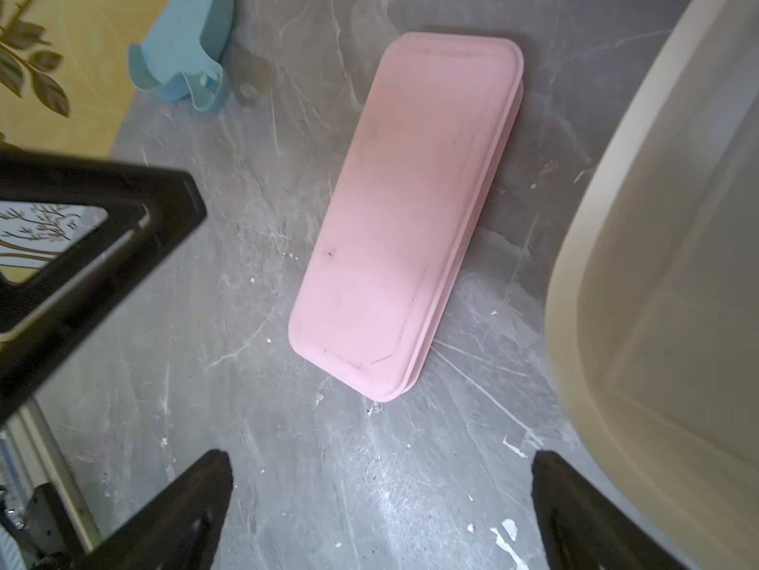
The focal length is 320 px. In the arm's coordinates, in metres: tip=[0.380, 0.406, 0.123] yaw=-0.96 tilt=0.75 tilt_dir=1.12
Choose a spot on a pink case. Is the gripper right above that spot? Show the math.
Pink case: pixel (443, 100)
Where the gripper would land: (450, 404)
Error right in the image: about 0.008 m, after correcting for the viewing angle (in raw pixels, the point is left of the landing spot)
Error up in the image: about 0.167 m
Image right, in the arm's axes = (cos(yaw), sin(yaw)) = (cos(-0.96), sin(-0.96)) = (0.574, -0.819)
Image up, in the arm's axes = (-sin(yaw), cos(yaw)) = (0.819, 0.574)
Move = error right * image right + error up * image up = 0.008 * (0.574, -0.819) + 0.167 * (0.819, 0.574) = (0.141, 0.089) m
Goal = tip + move = (0.380, 0.406) + (0.141, 0.089) = (0.521, 0.495) m
Distance to move = sqrt(0.141^2 + 0.089^2) = 0.167 m
Lined up (within 0.02 m)? 0.167 >= 0.02, so no
